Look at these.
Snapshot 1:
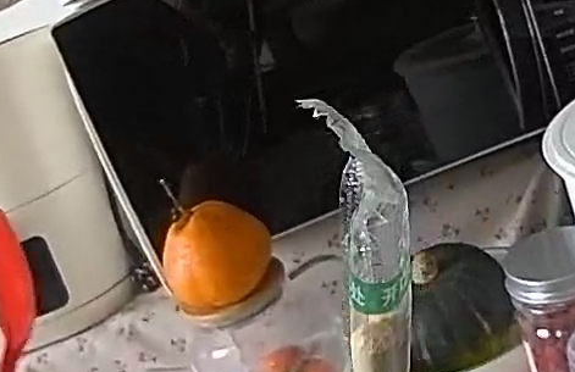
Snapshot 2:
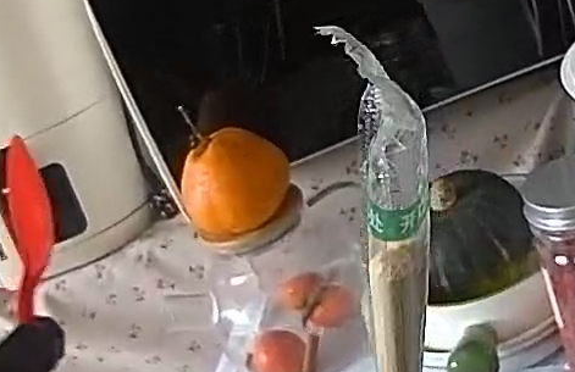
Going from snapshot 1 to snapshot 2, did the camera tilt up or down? Down.
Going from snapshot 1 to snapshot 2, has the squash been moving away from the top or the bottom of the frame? The bottom.
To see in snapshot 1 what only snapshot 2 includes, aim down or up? Down.
